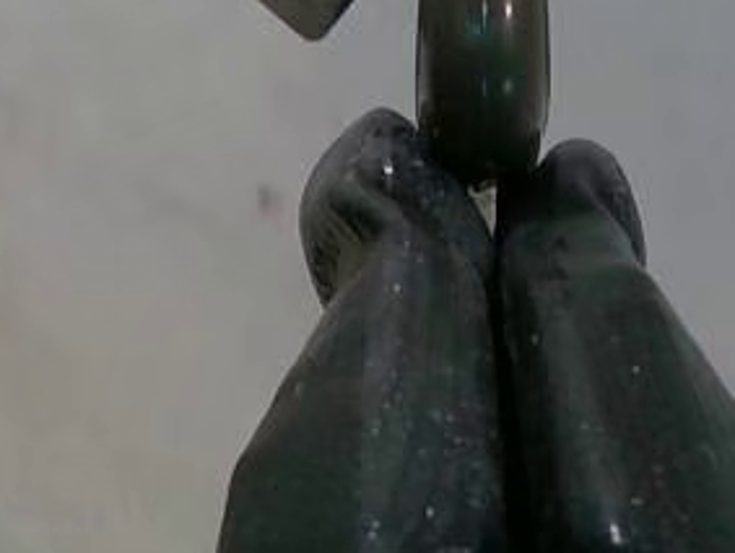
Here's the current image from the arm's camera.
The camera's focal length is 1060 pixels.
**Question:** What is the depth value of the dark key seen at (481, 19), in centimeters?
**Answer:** ~9.2 centimeters.

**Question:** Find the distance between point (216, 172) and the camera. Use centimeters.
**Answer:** ~53.8 centimeters.

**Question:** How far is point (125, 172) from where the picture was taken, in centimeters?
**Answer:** ~59.7 centimeters.

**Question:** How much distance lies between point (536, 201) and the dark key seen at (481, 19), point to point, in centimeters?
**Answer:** ~1.7 centimeters.

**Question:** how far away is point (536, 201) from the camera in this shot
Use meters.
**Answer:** ~0.092 meters.

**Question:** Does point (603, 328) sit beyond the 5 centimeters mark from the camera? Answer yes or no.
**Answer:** Yes.

